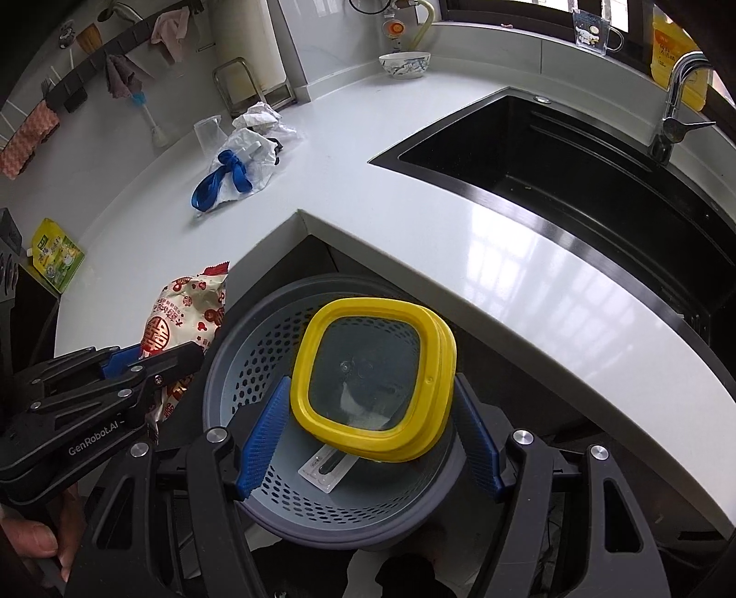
> How far is the point at column 456, row 394 from me, looking through this camera? Roughly is fine.
roughly 10cm
> From the camera's point of view, how much farther is the flat blister pack at column 324, row 469 than the wrapper at column 184, row 318? Roughly is fine.
roughly 20cm
> How far is the wrapper at column 184, row 318 from the flat blister pack at column 324, row 469? Roughly is fine.
roughly 29cm
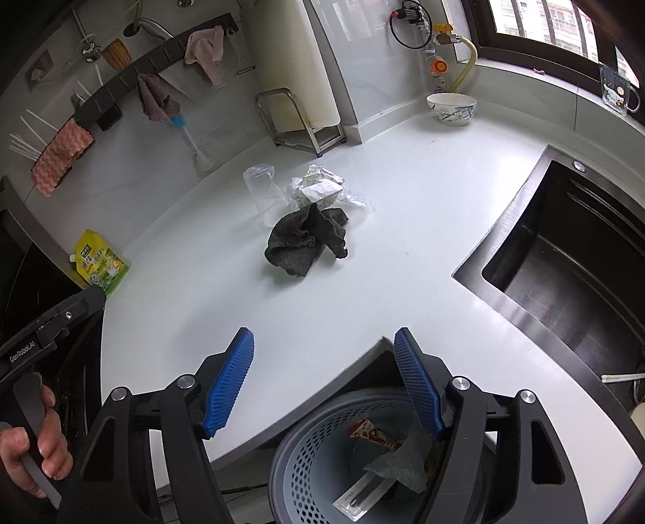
> How far is the point at column 228, row 359 from me, looking through this camera? Roughly is fine.
roughly 9cm
> How far is the red wrapper at column 373, row 435 from the point at column 228, row 359? Roughly is fine.
roughly 37cm
